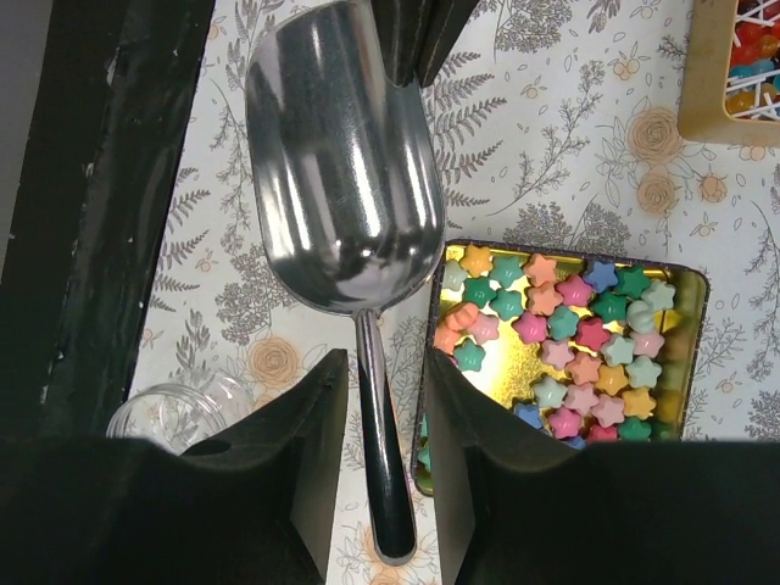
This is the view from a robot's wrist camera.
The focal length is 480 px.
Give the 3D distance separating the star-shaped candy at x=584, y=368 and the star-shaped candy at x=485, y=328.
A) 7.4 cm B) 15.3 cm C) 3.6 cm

A

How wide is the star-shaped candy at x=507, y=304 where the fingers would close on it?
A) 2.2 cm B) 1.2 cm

A

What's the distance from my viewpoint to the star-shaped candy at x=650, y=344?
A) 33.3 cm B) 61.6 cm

A

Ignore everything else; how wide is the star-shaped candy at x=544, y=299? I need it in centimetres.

2.3 cm

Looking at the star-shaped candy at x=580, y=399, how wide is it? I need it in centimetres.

2.1 cm

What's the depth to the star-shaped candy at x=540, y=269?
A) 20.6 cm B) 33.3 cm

B

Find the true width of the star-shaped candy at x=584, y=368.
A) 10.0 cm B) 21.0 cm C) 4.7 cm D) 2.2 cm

D

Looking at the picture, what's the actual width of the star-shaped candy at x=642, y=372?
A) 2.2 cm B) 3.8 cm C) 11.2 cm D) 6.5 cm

A

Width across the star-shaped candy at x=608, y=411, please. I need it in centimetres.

2.1 cm

